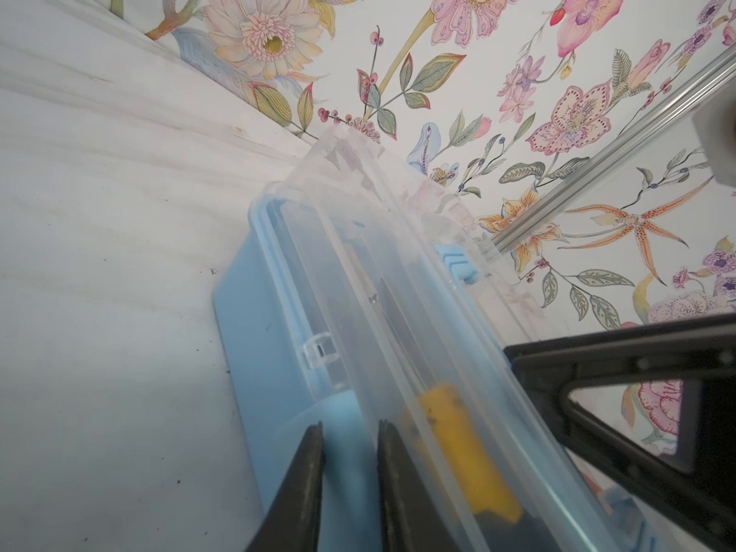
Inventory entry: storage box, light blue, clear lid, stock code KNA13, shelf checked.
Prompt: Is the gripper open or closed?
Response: The gripper is open, with a gap between its dark fingers.

Prompt: How far back from the lens is the spot at [320, 351] (centimeters)? Return JSON.
Response: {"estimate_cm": 11.7}

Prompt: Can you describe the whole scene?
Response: A light blue box with a clear lid sits on a pale surface, and a yellow-orange item shows through the lid. Dark gripper parts reach in from the bottom and right edges. Behind the box is a white backdrop with colourful flowers and leaves, crossed by a metal rod.

Prompt: Compute the depth of point [59, 525] in camera coordinates. (Unit: centimeters) Return JSON.
Response: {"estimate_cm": 10.0}

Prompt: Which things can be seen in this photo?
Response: A light blue box with a clear lid, a pale surface, a floral-patterned backdrop, a metal rod and dark gripper parts are in view.

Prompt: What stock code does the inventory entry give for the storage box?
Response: KNA13

